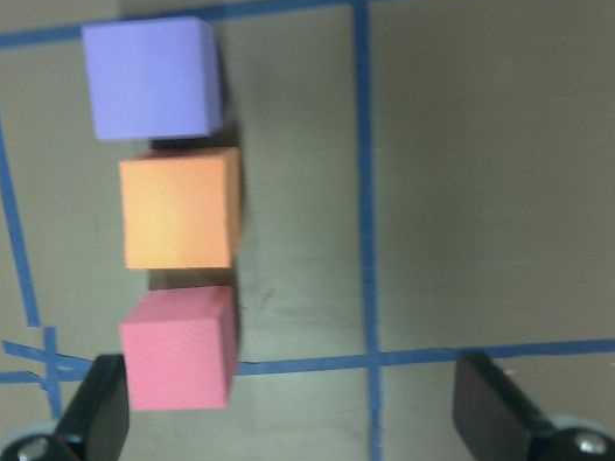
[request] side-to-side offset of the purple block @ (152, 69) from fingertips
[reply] left 0.068 meters
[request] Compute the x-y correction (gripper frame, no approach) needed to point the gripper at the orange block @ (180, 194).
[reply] left 0.056 meters; up 0.027 meters
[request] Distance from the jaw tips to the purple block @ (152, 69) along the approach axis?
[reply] 0.155 meters
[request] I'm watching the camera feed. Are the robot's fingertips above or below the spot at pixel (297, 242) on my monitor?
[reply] below
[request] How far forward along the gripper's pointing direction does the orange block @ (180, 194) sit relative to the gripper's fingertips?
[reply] 0.161 meters
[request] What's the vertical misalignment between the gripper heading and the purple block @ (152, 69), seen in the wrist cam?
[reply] up 0.095 meters
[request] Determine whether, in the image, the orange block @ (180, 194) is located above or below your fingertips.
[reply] above
